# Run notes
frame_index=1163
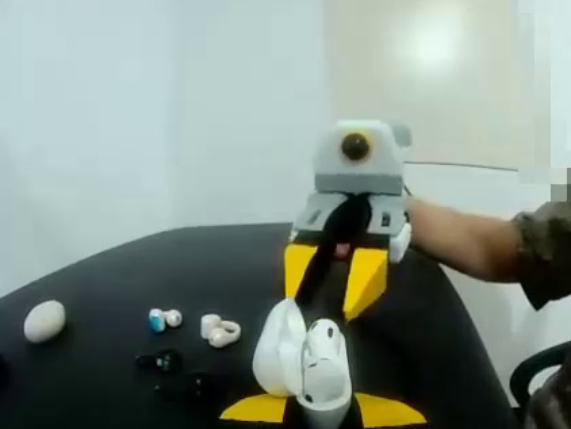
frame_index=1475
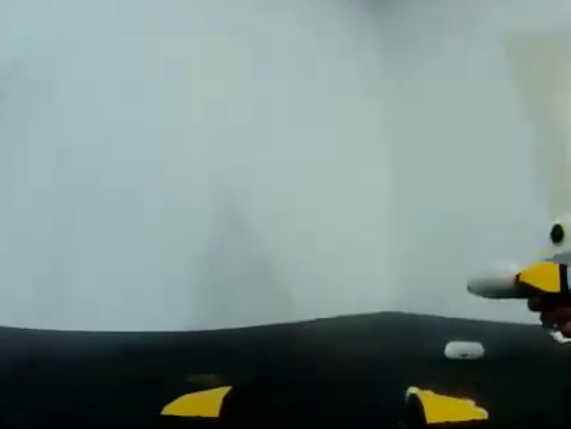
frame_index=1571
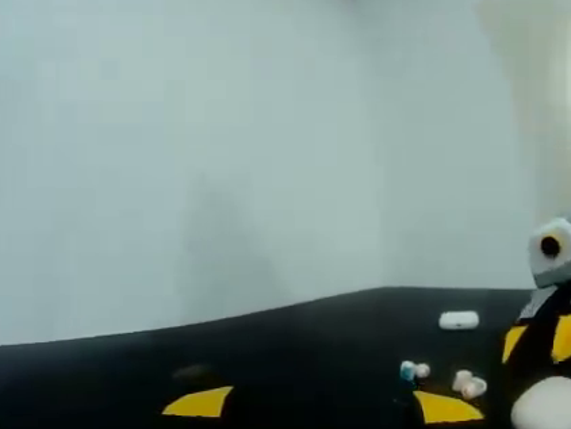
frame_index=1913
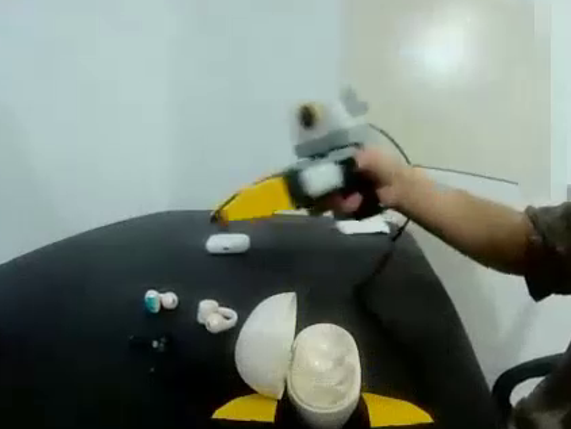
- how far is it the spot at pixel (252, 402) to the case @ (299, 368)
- The actual distance between the spot at pixel (252, 402) and the case @ (299, 368) is close to 0.021 m.
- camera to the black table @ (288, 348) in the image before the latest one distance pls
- The black table @ (288, 348) in the image before the latest one lies at roughly 0.332 m from the camera.
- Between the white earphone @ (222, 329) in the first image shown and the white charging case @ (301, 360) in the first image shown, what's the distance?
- In the real scene, the white earphone @ (222, 329) in the first image shown and the white charging case @ (301, 360) in the first image shown are separated by 0.101 m, point to point.
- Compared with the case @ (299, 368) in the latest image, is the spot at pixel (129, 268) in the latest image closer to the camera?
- No
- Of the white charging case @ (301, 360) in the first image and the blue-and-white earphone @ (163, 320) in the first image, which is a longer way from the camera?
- In terms of distance to the camera, between the white charging case @ (301, 360) in the first image and the blue-and-white earphone @ (163, 320) in the first image the larger belongs to the blue-and-white earphone.
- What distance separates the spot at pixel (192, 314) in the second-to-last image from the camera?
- The spot at pixel (192, 314) in the second-to-last image sits 0.532 m from the camera.
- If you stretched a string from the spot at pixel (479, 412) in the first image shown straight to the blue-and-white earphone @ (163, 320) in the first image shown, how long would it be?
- The vector from the spot at pixel (479, 412) in the first image shown to the blue-and-white earphone @ (163, 320) in the first image shown has a length of 0.223 m.
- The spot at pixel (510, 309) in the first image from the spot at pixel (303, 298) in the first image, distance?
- The direct distance between the spot at pixel (510, 309) in the first image and the spot at pixel (303, 298) in the first image works out to 0.767 m.
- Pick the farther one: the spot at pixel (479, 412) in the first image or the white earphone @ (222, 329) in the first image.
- Of the spot at pixel (479, 412) in the first image and the white earphone @ (222, 329) in the first image, the more distant from the viewpoint is the white earphone @ (222, 329) in the first image.
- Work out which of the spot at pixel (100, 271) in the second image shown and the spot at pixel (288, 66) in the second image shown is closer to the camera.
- For the spot at pixel (100, 271) in the second image shown versus the spot at pixel (288, 66) in the second image shown, closer to the camera is the spot at pixel (100, 271) in the second image shown.
